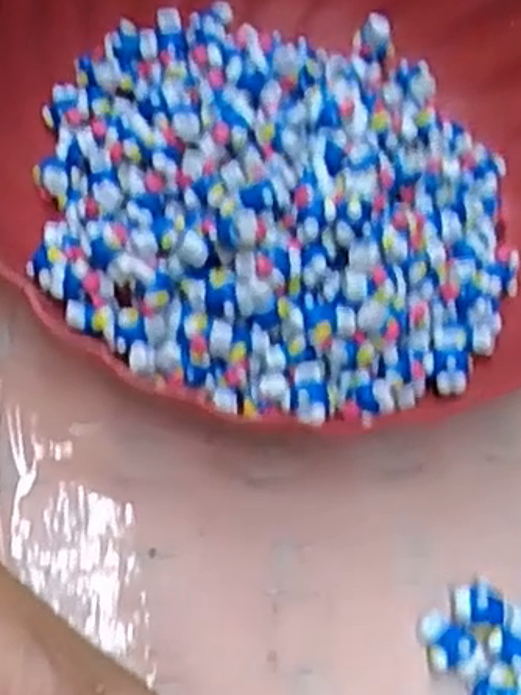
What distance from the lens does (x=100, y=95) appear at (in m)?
0.407

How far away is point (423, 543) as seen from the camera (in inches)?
13.39

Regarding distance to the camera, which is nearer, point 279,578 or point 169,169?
point 279,578

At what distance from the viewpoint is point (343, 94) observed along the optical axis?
1.295 feet

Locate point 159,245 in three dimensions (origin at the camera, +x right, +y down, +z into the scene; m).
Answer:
(-0.036, -0.036, 0.350)

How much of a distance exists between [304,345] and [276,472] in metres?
0.046

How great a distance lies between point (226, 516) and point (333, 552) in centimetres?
3.8

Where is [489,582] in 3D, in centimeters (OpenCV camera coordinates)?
(7.6, 7.8, 33.0)

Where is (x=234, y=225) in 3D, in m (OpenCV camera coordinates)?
(-0.009, -0.040, 0.329)

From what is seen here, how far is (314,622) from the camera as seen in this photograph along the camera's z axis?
1.046ft

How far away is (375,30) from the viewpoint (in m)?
0.440

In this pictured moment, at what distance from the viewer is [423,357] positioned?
365 millimetres

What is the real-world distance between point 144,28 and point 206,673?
0.908ft

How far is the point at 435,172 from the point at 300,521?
14.7cm

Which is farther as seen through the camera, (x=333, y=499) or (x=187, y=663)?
(x=333, y=499)

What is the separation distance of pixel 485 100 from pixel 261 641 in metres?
0.264

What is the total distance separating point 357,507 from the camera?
1.120 feet

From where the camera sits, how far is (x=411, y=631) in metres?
0.323

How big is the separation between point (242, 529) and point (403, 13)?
259mm

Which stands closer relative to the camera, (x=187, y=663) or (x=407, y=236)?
(x=187, y=663)

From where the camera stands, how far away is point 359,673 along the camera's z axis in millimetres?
313
